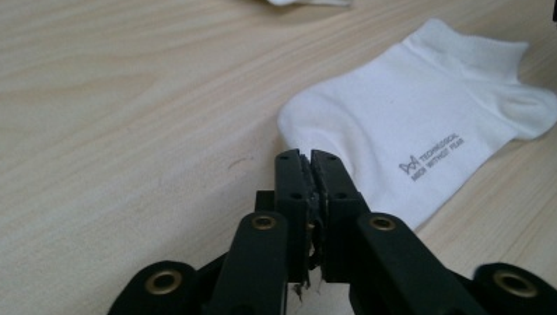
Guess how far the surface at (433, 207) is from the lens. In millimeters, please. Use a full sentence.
The estimated depth of the surface at (433, 207) from the camera is 139 mm.
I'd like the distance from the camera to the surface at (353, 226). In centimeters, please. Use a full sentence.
The distance between the lens and the surface at (353, 226) is 6.9 cm.
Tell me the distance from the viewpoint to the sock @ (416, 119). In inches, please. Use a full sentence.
Along the camera's viewing axis, the sock @ (416, 119) is 6.3 in out.
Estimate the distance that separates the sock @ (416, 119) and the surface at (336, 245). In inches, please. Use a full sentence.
A string stretched from the sock @ (416, 119) to the surface at (336, 245) would measure 4.5 in.
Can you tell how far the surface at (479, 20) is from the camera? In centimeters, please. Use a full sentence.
Measured from the camera, the surface at (479, 20) is 22.3 cm away.
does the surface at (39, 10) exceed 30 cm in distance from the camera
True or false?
false
